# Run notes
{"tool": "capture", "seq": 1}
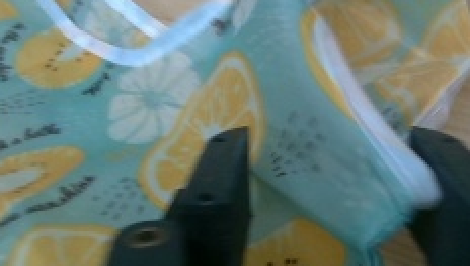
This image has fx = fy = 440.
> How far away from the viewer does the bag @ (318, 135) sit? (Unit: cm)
around 9.0 cm
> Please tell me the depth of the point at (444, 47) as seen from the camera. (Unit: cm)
around 11.9 cm
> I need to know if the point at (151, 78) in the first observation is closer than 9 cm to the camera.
no
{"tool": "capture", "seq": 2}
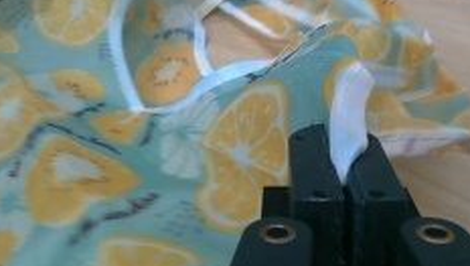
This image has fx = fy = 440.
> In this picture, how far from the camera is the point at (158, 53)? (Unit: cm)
around 28.3 cm
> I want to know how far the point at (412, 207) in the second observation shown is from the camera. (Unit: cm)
around 7.7 cm
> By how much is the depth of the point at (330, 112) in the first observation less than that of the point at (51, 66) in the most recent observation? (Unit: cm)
18.1 cm
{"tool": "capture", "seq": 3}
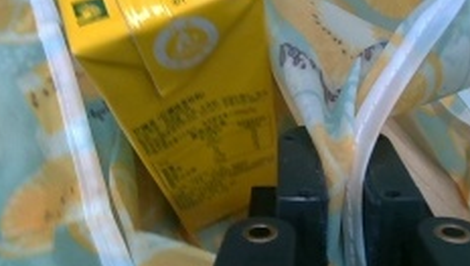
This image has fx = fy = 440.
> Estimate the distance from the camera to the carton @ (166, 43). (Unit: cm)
around 9.5 cm
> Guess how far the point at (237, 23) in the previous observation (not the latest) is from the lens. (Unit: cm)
around 29.1 cm
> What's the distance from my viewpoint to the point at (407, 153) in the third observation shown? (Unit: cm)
around 18.3 cm
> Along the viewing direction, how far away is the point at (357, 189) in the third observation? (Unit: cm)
around 8.3 cm
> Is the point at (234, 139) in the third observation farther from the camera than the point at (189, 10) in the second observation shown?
no
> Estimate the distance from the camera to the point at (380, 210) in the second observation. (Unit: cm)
around 7.4 cm
